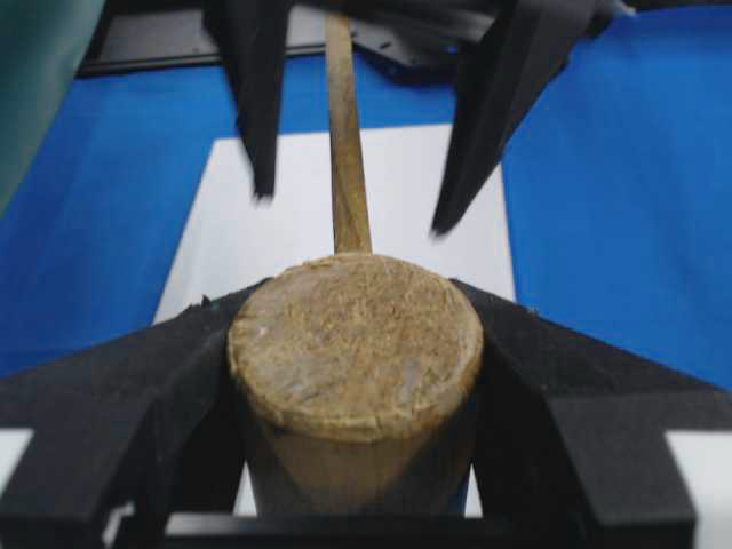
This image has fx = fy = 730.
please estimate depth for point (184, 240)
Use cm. It's about 49.5cm away.
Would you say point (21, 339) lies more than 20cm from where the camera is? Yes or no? yes
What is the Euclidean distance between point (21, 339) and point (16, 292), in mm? Approximately 45mm.
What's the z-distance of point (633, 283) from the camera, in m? Roughly 0.417m.
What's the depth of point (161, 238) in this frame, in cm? Depth: 50.3cm.
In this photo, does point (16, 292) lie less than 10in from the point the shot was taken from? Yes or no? no
